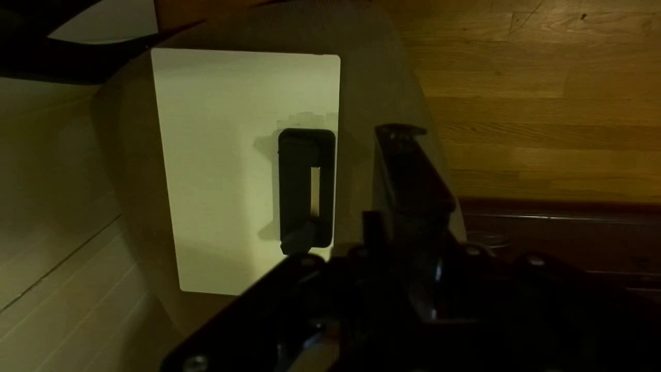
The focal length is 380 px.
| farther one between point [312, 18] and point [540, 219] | point [540, 219] |
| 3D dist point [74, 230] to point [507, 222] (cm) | 76.8 |
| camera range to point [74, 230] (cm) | 58.5 |
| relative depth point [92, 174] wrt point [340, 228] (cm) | 17.1 |
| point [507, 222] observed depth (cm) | 75.8 |
